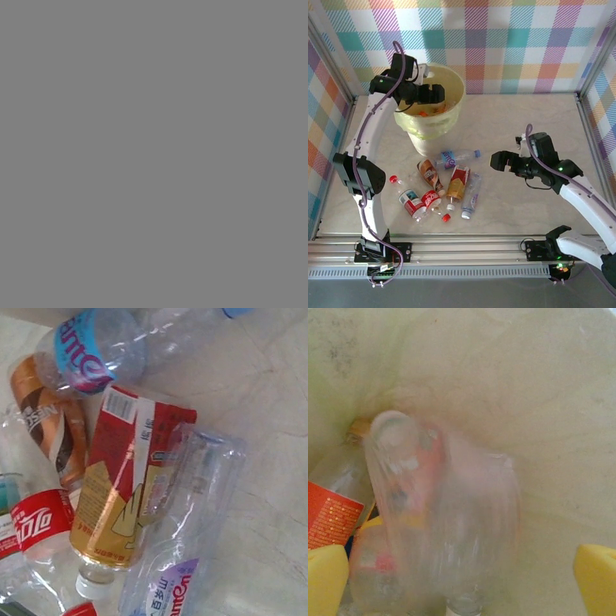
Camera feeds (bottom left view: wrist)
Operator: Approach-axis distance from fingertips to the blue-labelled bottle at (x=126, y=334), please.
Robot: Around 8.7 in forward.
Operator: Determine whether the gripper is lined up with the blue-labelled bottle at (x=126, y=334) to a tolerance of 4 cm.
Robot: yes
